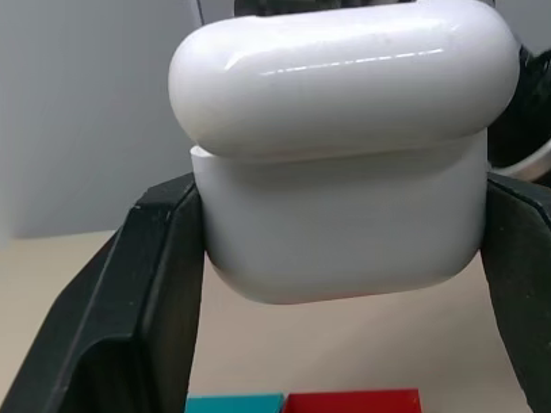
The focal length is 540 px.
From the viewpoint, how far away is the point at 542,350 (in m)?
0.07

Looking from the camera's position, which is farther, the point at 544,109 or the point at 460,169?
the point at 544,109

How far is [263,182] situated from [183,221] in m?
0.01

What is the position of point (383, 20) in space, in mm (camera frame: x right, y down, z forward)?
(15, -26, 72)

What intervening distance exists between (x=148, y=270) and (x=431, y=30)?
49 millimetres

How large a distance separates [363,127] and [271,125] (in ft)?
0.04

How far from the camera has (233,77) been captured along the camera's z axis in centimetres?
7.0

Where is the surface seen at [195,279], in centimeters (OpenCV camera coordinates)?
(-1.3, 1.2, 9.1)

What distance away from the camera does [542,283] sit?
0.07m

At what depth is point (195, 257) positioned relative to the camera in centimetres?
9.1

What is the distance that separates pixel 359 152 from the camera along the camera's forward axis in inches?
3.07

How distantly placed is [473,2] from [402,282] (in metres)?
0.05

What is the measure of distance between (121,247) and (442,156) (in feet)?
0.16

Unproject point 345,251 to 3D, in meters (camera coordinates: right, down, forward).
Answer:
(0.012, 0.007, 0.089)

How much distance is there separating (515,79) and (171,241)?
2.12 inches

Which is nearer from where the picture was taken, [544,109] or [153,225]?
[153,225]

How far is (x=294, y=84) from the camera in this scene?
0.07m

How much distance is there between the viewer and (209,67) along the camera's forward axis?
7.1 cm

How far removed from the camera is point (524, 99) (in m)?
0.27

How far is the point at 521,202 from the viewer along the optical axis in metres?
0.08
